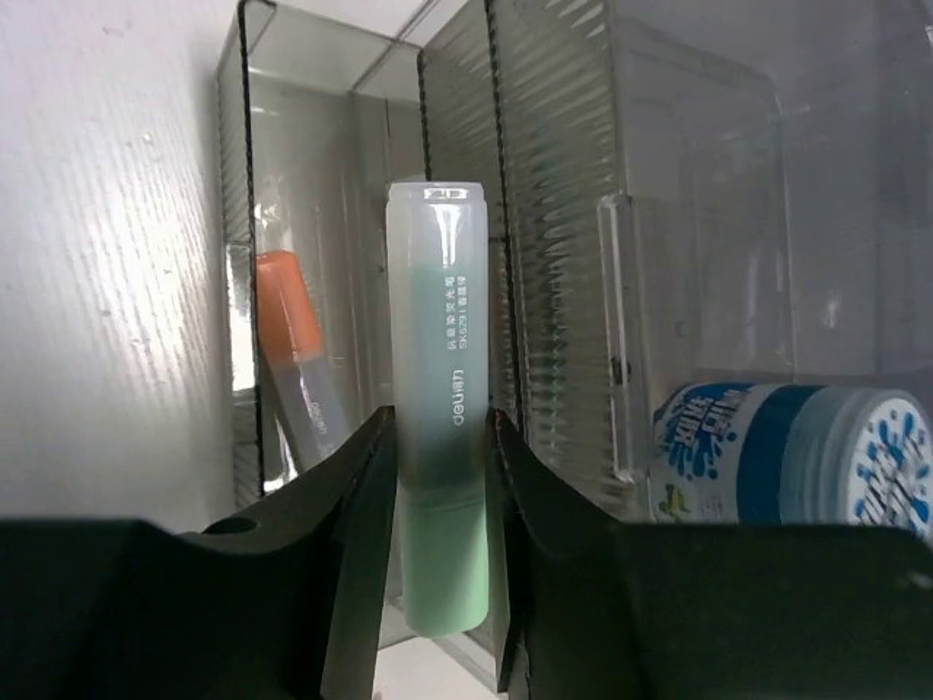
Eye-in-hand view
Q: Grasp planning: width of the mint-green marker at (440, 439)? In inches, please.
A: Something like 1 in.
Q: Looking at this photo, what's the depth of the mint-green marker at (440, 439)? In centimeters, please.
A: Somewhere near 14 cm.
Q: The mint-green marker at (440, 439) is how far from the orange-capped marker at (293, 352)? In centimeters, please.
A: Estimated: 12 cm.
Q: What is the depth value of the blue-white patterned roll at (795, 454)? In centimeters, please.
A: Somewhere near 17 cm.
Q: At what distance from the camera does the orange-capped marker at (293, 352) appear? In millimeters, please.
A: 235 mm.
